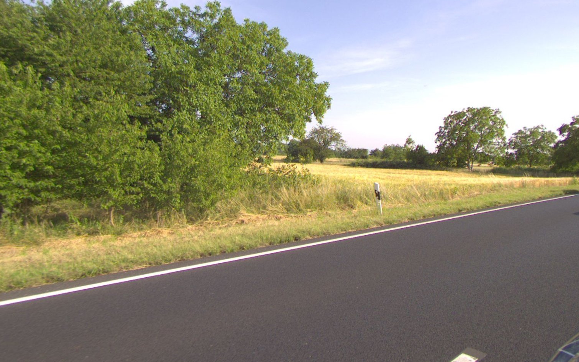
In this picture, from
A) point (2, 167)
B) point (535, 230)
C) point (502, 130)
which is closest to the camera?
point (2, 167)

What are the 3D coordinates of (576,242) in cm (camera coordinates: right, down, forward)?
(546, 112, 771)

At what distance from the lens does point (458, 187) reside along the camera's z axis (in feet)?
67.9

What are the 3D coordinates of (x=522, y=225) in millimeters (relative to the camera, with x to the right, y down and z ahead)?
(5635, 1020, 9705)

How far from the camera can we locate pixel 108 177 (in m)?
9.65

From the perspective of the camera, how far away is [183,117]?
1819cm

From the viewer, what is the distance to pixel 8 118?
897cm

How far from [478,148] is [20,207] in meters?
65.5

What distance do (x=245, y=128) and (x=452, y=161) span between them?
183ft

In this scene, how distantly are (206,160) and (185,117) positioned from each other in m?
8.35

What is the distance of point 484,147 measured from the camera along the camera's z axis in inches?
2585

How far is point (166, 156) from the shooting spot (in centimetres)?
1068

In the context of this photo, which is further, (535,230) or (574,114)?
(574,114)

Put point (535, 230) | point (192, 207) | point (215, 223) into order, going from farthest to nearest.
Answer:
point (192, 207) → point (215, 223) → point (535, 230)

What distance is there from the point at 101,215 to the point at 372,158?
2668 inches

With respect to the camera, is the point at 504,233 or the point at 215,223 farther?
the point at 215,223

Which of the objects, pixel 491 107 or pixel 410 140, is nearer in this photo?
pixel 491 107

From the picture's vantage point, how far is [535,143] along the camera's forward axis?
65.4m

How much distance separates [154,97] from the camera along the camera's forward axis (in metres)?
19.7

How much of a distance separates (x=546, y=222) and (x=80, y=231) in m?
11.9

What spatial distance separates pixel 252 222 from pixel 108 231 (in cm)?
410

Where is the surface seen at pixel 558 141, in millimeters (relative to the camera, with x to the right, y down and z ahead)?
(44677, -6500, 66212)

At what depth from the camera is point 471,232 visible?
867 centimetres
